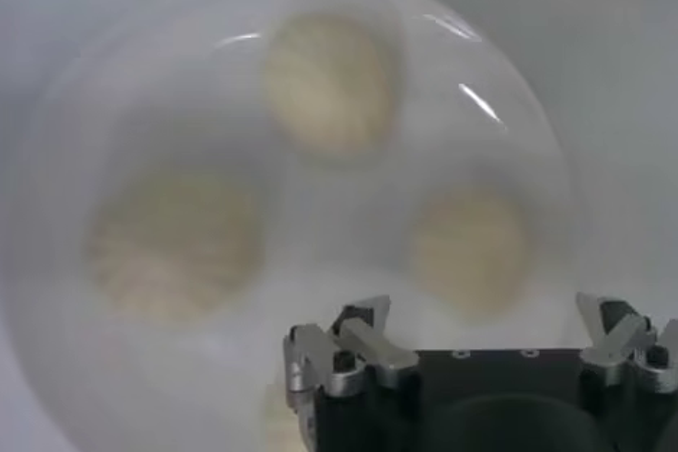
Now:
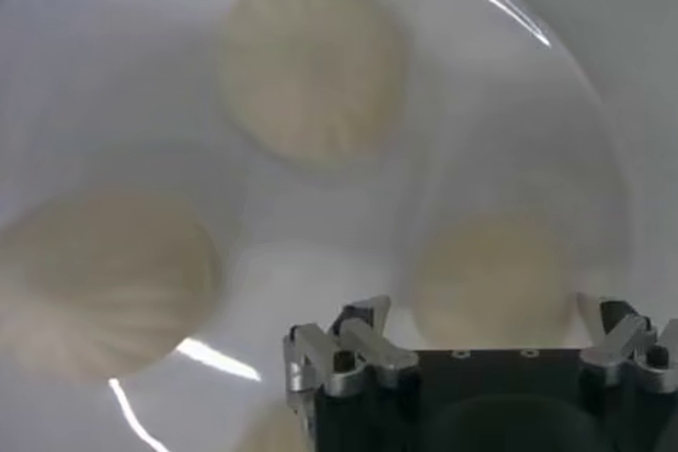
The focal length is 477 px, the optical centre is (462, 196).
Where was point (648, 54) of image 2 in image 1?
[570, 72]
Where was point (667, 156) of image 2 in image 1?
[588, 148]
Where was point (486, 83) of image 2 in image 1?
[454, 94]
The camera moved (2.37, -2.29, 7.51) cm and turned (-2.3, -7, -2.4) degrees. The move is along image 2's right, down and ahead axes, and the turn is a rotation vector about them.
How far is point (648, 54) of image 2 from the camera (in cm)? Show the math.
In image 1: (570, 72)
Lens distortion: small
Without the rotation = (570, 72) rotated by (2.3, 7, 2.4) degrees = (641, 52)
Disparity in x = 641 - 648 = -7 px, too small to triangulate
Depth: about 26.6 cm
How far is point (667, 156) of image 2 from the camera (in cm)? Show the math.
In image 1: (588, 148)
Lens distortion: small
Without the rotation = (588, 148) rotated by (2.3, 7, 2.4) degrees = (656, 133)
Disparity in y = 133 - 156 = -23 px
Pixels from centre = 133 - 196 = -63 px
Depth = (focal length * move down - pixels from centre * move ahead) / disparity = (477 * (-2.29) - (-63) * 7.51) / (-23) = (-1092.33 - (-473.13)) / (-23) = -619.2 / (-23) = 26.9 cm
